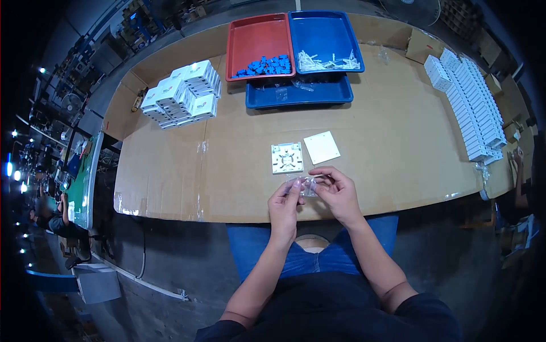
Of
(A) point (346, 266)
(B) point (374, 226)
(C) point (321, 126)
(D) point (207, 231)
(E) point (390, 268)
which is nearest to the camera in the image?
(E) point (390, 268)

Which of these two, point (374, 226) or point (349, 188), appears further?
point (374, 226)

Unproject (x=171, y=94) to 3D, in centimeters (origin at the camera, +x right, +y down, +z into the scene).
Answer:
(-33.9, -26.1, 44.1)

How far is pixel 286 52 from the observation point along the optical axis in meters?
0.520

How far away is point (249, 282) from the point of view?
34.4 centimetres

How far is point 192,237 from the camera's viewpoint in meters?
1.206

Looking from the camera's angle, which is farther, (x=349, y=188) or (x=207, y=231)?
(x=207, y=231)

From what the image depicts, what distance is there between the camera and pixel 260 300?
34.2 centimetres

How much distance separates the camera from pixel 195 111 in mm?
561

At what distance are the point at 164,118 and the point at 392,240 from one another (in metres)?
0.922

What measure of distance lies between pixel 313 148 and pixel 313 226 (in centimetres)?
81.2

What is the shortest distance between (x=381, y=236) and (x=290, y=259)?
286 millimetres

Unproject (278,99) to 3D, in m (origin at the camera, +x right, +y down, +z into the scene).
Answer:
(0.002, -0.259, 0.560)

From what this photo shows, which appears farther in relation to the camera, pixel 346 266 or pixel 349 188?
pixel 346 266

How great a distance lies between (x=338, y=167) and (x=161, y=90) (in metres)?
0.641

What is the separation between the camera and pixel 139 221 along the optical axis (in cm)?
129.8

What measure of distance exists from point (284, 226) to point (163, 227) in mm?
1414

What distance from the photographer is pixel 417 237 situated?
1.018 m

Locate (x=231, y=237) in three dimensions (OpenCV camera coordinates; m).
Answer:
(-0.150, 0.200, 0.535)

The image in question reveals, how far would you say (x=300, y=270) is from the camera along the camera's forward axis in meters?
0.430

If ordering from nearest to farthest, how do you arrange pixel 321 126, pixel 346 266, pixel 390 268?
pixel 390 268 < pixel 346 266 < pixel 321 126

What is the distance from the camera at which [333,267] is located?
413mm

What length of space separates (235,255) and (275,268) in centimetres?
20.9
